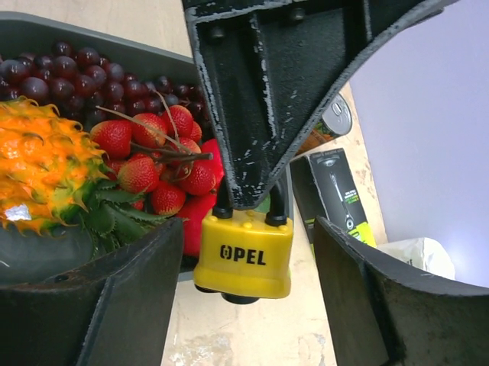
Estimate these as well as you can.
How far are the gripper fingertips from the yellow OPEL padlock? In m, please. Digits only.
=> 0.014
